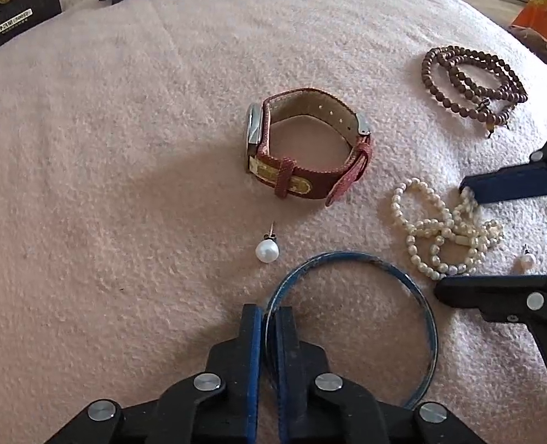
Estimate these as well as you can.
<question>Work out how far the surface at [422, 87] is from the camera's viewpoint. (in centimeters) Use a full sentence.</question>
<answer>The surface at [422, 87] lies at roughly 19.8 cm from the camera.</answer>
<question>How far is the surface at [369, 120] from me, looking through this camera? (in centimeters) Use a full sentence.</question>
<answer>The camera sees the surface at [369, 120] at a depth of 17.3 cm.</answer>
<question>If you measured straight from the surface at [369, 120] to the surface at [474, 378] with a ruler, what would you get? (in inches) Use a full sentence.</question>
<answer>A string stretched from the surface at [369, 120] to the surface at [474, 378] would measure 5.4 in.</answer>
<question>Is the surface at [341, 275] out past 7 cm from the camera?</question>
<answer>yes</answer>
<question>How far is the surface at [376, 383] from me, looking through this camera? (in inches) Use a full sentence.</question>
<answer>The range from the camera to the surface at [376, 383] is 4.2 in.</answer>
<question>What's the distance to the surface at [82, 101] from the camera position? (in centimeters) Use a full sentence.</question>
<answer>The range from the camera to the surface at [82, 101] is 17.4 cm.</answer>
